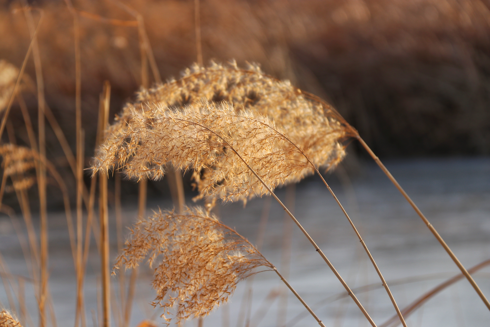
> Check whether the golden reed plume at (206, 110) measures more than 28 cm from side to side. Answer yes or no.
no
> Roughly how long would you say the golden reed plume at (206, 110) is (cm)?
25.2 cm
